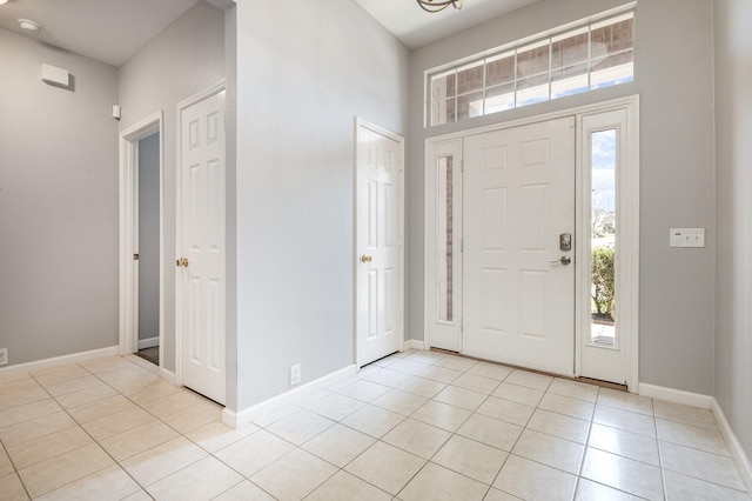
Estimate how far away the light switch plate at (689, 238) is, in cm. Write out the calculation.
Edge pixels: (669, 237), (704, 237)
Actual size ≈ 24.1 cm
Size in pixels = 704 − 669 = 35 px
Focal length ≈ 340 px
Distance from the camera = focal length × actual size / size in pixels = 340 × 24.1 / 35 = 234.1 cm
